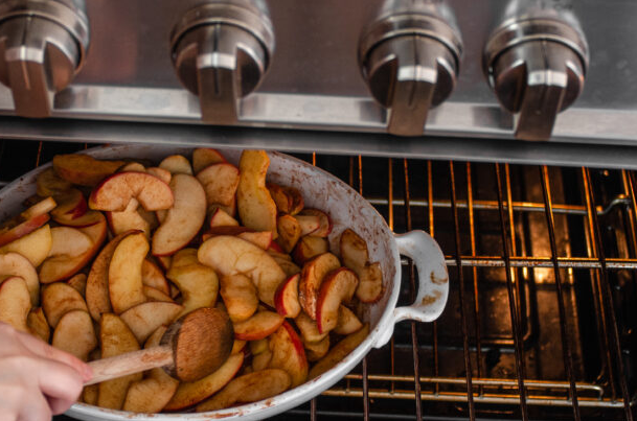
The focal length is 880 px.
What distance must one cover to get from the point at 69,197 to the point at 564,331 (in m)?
0.63

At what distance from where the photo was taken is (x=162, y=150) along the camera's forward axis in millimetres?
1129

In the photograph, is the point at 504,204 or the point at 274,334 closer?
the point at 274,334

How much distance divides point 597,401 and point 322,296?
16.0 inches

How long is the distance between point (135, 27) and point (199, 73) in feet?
0.23

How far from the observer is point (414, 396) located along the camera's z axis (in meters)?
1.12

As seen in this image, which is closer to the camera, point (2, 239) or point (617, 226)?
point (2, 239)

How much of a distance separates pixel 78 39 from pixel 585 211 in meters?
0.90

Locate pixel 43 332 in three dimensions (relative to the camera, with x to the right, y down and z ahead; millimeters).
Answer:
(-303, 135, 960)

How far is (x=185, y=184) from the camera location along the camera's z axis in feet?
3.51

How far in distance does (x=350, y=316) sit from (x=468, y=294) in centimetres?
36

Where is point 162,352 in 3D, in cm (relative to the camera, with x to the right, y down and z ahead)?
(-16, 15, 92)

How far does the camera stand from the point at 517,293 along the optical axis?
134 cm

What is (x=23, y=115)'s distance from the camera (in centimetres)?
67

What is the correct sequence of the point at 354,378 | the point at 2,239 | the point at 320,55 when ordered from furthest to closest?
the point at 354,378 > the point at 2,239 > the point at 320,55

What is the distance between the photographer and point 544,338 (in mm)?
1289

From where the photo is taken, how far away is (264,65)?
65 cm

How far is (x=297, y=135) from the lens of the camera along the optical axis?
0.76 metres

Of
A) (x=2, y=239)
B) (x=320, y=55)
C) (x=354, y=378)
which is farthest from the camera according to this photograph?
(x=354, y=378)

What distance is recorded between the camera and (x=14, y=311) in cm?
94

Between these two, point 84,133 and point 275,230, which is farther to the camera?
point 275,230

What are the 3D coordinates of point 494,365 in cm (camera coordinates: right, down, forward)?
(25, 22, 127)

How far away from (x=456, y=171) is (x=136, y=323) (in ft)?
2.13
